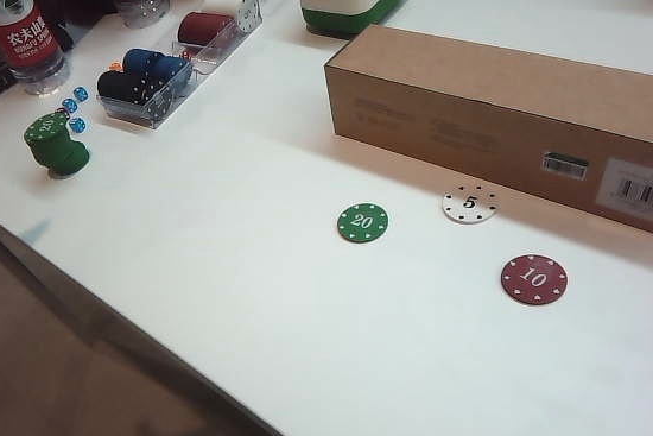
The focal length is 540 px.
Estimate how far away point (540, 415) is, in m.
0.30
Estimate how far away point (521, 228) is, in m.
0.38
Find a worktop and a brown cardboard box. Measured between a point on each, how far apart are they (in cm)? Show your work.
Worktop: at (285, 313), depth ~ 38.0 cm
Brown cardboard box: at (487, 103), depth ~ 36.4 cm
Gap in the image plane ~ 19.6 cm
Depth gap = 38.0 - 36.4 = 1.6 cm
Straight-line distance = sqrt(gap in the image plane**2 + depth gap**2) = sqrt(19.6**2 + 1.6**2) = 19.7 cm
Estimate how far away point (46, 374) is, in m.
1.29
